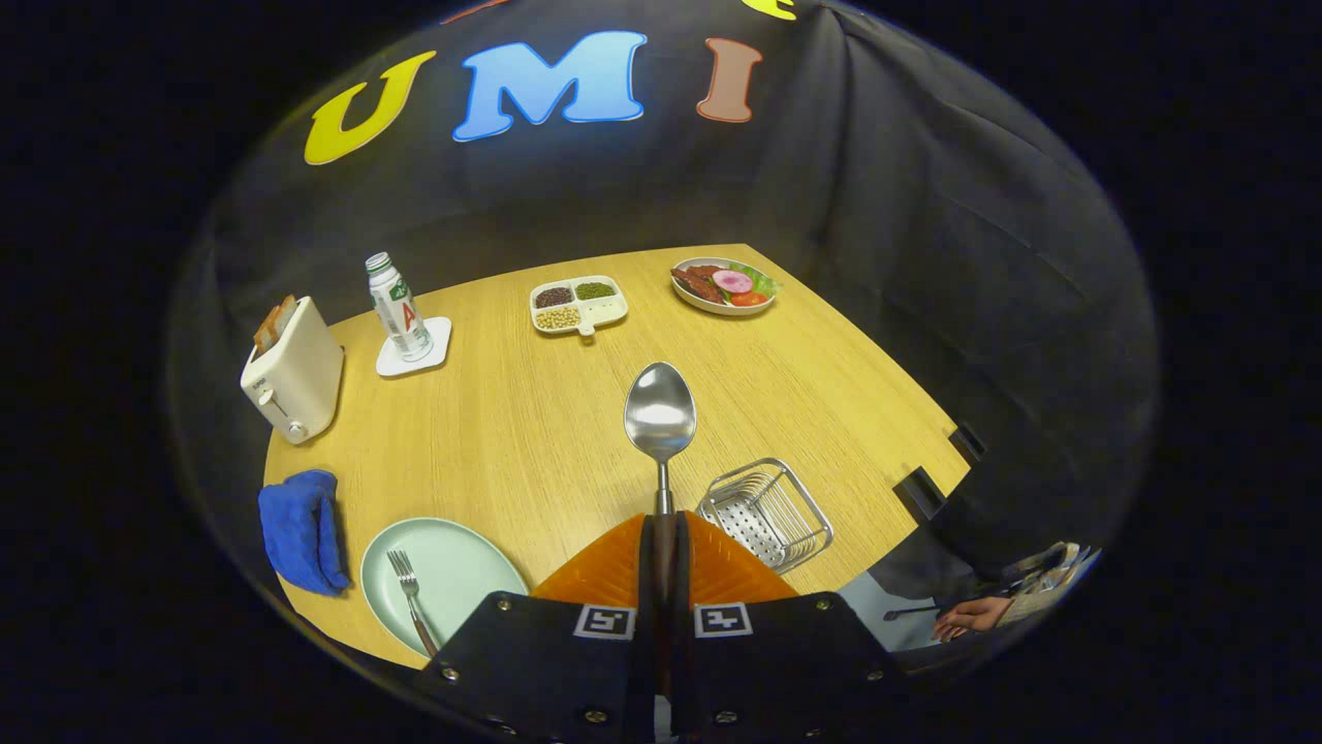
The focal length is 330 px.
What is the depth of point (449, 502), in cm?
27.3
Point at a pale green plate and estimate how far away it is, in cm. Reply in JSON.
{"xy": [454, 563], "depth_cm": 21.6}
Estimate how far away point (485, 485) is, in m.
0.30
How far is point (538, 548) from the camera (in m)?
0.26
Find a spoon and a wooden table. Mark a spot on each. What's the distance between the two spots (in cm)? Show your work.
Spoon: pixel (661, 419), depth ≈ 17.4 cm
Wooden table: pixel (826, 382), depth ≈ 45.3 cm
Offset across the image ≈ 23.5 cm
Depth offset = 45.3 - 17.4 = 27.9 cm
Straight-line distance = sqrt(offset across the image^2 + depth offset^2) = sqrt(23.5^2 + 27.9^2) = 36.5 cm
